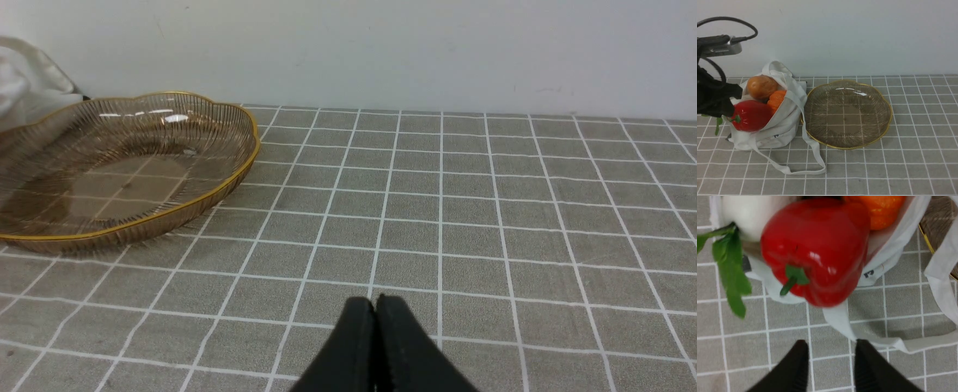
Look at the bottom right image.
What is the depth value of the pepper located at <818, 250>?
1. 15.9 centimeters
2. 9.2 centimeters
1
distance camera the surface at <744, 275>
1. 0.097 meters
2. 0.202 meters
2
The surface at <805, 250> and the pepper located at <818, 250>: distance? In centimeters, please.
0.9 centimeters.
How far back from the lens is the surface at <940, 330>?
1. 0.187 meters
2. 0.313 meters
2
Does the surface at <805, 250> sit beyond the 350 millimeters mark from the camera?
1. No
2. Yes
1
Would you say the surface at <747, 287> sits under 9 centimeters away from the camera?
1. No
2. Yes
1
